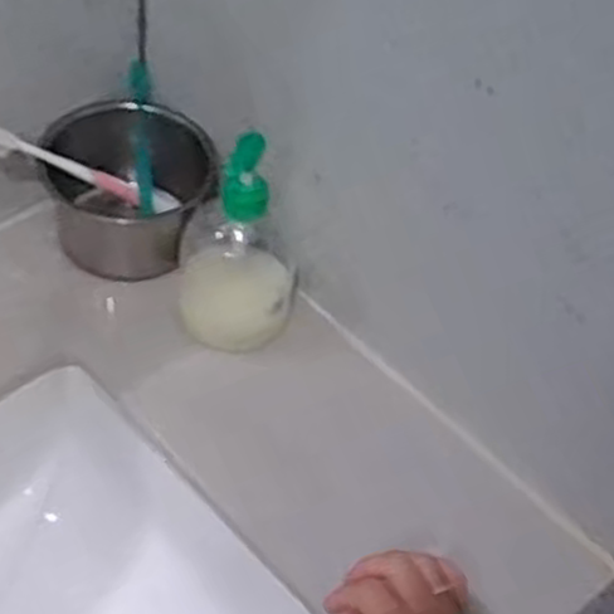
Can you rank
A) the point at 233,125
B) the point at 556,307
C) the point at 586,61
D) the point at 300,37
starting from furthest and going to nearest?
the point at 233,125 > the point at 300,37 > the point at 556,307 > the point at 586,61

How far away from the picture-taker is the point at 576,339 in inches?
23.42

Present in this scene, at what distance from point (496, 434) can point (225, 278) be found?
0.228 metres

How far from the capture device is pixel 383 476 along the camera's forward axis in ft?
2.278

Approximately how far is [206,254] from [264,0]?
176 mm

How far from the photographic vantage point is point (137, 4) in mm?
768

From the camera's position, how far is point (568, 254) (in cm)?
57.2

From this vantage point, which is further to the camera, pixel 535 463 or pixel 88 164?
pixel 88 164

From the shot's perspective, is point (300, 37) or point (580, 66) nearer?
point (580, 66)

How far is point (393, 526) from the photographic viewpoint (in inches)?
26.79

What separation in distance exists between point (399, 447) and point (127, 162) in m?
0.323

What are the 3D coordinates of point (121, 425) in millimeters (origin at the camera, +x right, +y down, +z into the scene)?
(-151, 96, 764)

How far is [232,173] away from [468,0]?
18.9 centimetres

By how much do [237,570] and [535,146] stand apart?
37.0cm

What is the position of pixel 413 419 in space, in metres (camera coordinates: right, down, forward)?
(0.080, 0.085, 0.722)

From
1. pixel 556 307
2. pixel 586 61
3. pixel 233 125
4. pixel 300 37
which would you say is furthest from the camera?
pixel 233 125

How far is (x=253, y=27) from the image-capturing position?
27.15 inches

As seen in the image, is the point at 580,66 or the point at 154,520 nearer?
the point at 580,66

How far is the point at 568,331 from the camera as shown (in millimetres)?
598

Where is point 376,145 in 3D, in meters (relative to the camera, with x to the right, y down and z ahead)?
(0.044, -0.104, 0.648)

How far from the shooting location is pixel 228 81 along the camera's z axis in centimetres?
73.6

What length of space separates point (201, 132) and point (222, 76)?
6.3 centimetres

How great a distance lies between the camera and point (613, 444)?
61.6cm
